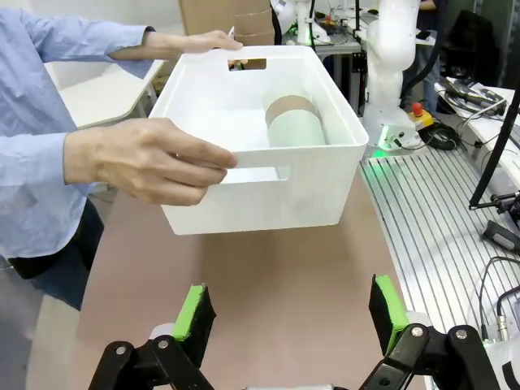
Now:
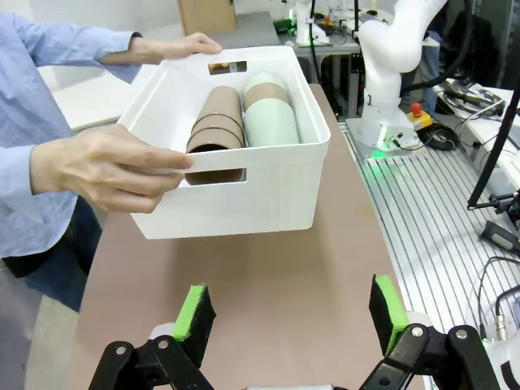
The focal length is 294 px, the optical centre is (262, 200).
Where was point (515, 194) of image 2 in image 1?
[517, 194]
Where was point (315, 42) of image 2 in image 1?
[316, 41]
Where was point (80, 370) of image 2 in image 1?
[81, 370]
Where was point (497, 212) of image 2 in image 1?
[499, 212]
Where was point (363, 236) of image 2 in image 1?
[364, 235]
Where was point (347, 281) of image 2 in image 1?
[348, 281]
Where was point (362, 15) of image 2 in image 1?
[363, 14]
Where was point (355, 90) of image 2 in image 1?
[356, 89]
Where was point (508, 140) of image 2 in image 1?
[509, 140]
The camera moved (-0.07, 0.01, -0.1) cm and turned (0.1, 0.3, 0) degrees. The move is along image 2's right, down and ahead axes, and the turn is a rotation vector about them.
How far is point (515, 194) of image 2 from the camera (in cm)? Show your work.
In image 1: (517, 194)
Lens distortion: too large to triangulate
Depth ≈ 60.8 cm
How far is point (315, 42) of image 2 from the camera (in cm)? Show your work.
In image 1: (316, 41)
Lens distortion: too large to triangulate
Depth ≈ 181.2 cm
